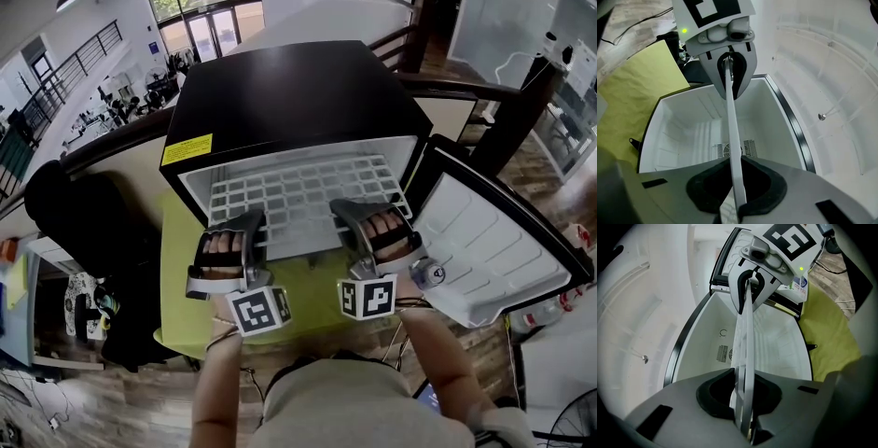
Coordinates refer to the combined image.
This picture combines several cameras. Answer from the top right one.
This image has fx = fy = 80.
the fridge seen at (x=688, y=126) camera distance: 38.6 cm
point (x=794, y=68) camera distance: 242.5 cm
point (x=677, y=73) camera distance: 43.4 cm
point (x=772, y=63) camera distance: 324.6 cm
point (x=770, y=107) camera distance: 22.9 cm
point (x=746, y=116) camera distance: 40.5 cm
